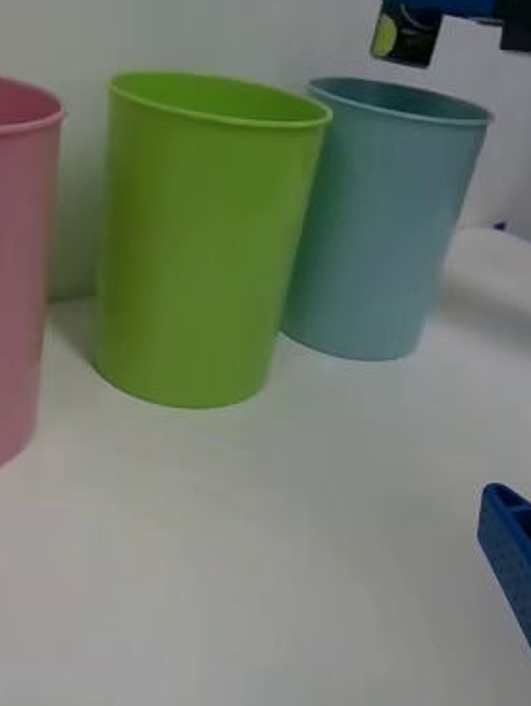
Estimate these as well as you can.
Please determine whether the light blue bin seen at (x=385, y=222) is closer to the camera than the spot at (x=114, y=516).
No.
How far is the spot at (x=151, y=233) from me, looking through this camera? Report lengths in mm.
I'd say 474 millimeters.
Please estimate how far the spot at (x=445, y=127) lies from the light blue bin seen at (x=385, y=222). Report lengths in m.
0.081 meters
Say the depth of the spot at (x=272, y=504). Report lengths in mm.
I'd say 466 millimeters.
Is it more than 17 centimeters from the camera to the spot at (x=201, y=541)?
Yes.
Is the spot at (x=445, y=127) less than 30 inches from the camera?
Yes.
